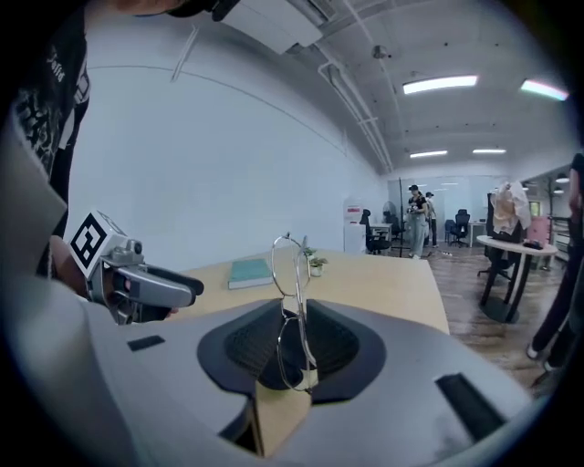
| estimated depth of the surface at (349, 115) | 2.55 m |
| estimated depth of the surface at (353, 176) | 2.65 m |
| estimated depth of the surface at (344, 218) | 2.27 m |
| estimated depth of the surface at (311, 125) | 1.61 m |
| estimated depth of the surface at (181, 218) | 0.69 m |
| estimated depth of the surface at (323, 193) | 1.78 m |
